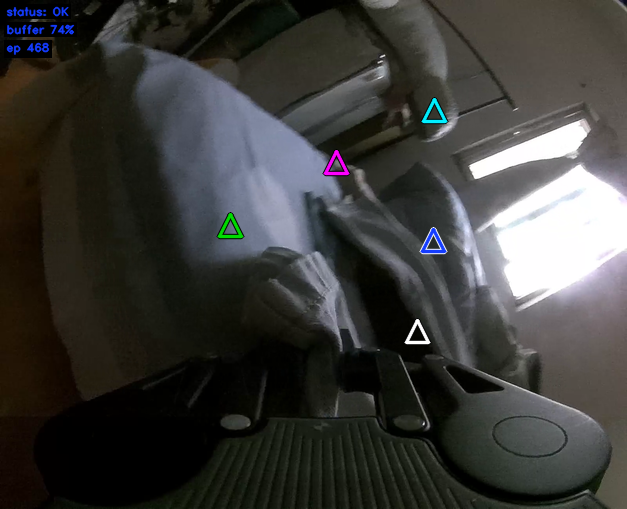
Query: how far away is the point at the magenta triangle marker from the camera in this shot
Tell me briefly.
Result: Approximately 64.6 cm.
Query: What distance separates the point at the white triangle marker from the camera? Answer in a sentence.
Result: I'd say 33.9 cm.
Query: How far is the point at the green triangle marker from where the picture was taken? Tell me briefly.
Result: 18.8 cm.
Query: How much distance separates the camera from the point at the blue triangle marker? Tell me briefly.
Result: 85.9 cm from the camera.
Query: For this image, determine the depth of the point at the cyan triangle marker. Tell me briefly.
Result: Close to 84.2 cm.
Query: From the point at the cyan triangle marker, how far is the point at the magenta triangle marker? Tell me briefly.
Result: 49.1 cm or so.
